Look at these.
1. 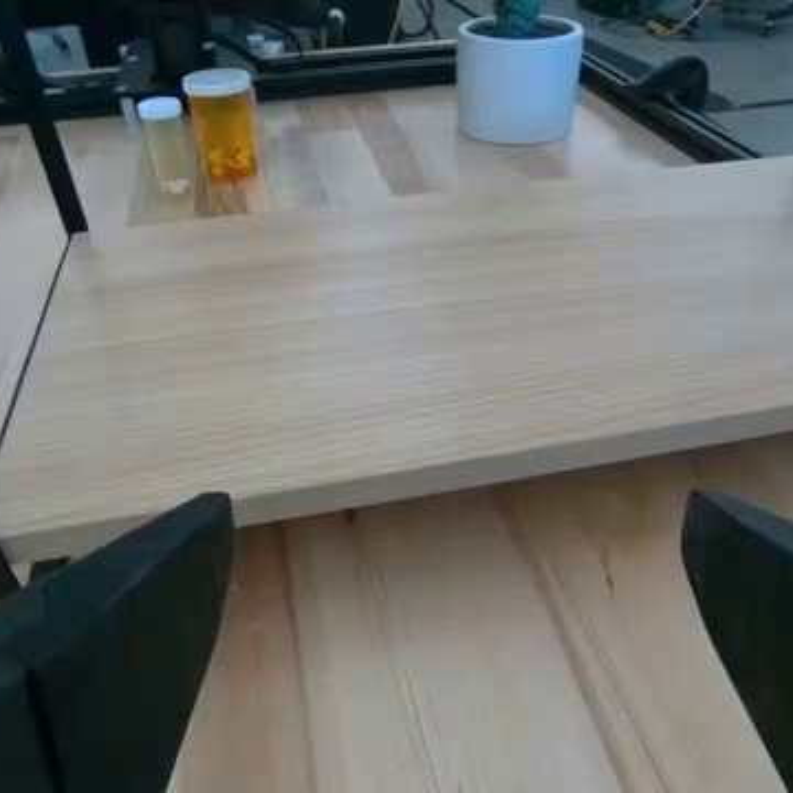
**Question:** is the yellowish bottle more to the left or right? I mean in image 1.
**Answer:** left

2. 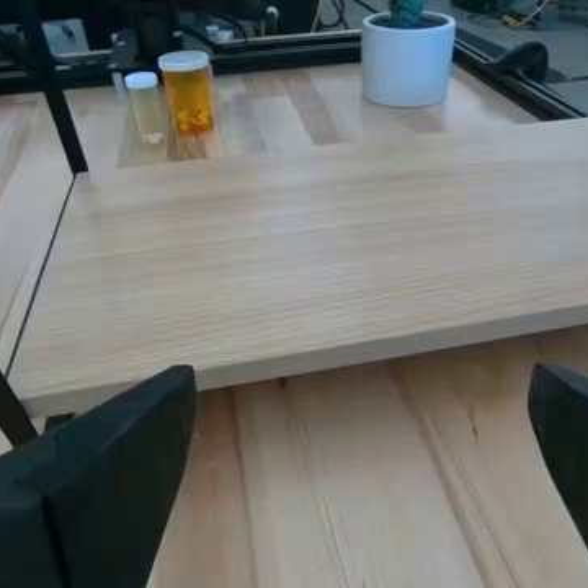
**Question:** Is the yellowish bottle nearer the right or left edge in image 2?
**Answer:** left

